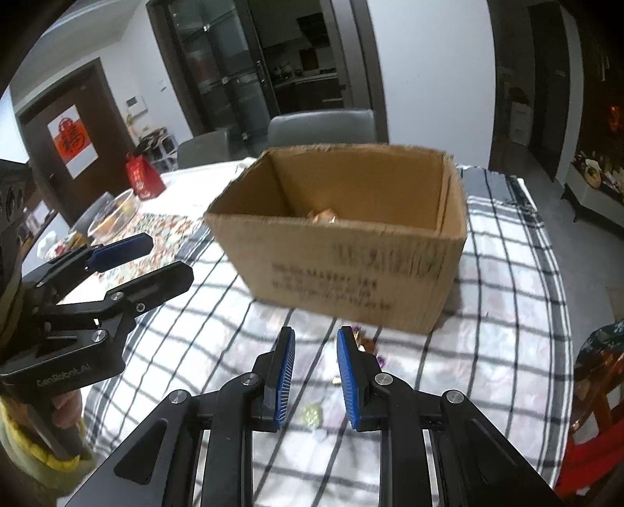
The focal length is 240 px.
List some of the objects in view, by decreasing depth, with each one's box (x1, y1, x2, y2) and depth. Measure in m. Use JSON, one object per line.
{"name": "gray chair", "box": [177, 129, 232, 169], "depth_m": 0.781}
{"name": "red gift bag", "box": [126, 153, 166, 200], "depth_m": 0.713}
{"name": "gray chair", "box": [268, 109, 377, 147], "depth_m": 0.599}
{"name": "green wrapped candy", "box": [303, 403, 323, 429], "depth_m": 0.210}
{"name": "cardboard box", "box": [204, 145, 466, 333], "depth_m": 0.156}

